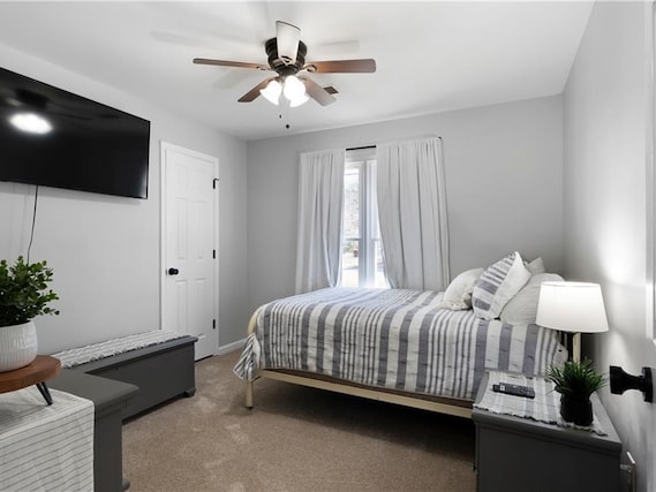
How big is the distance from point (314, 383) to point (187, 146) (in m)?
2.78

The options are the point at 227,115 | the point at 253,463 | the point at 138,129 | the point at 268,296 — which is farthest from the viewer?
the point at 268,296

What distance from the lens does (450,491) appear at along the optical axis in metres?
1.87

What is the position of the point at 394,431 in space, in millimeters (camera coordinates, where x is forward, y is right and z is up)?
(2491, 472, -1310)

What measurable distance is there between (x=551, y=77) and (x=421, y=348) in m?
2.44

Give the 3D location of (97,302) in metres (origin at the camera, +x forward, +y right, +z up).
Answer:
(2.94, -1.90, -0.47)

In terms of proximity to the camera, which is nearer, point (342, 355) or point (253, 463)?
point (253, 463)

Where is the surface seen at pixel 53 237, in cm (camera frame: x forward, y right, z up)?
(266, -205, 6)

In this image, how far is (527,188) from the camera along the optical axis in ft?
10.9

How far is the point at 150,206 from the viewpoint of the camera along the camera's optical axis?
11.2 ft

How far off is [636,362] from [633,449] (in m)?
0.36

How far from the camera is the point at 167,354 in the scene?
114 inches

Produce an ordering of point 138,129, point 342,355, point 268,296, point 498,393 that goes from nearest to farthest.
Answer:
point 498,393, point 342,355, point 138,129, point 268,296

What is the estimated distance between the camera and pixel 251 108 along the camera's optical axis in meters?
3.57

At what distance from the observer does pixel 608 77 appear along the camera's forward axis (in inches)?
67.5

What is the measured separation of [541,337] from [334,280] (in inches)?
94.5

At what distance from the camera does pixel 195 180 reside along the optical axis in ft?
12.8

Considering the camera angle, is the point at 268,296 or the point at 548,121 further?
the point at 268,296

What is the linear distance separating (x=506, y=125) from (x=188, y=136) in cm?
325

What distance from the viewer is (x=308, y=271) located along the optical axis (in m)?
4.21

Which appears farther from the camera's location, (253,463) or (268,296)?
(268,296)

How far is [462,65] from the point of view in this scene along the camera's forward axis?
2676 millimetres

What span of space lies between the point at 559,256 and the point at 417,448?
86.2 inches
